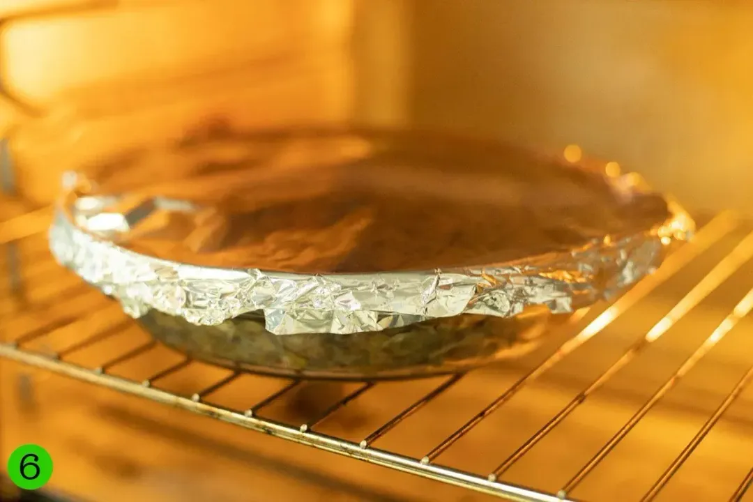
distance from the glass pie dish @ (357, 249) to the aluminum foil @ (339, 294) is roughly 51 millimetres
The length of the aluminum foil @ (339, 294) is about 228 millimetres.
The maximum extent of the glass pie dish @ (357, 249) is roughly 257 millimetres.
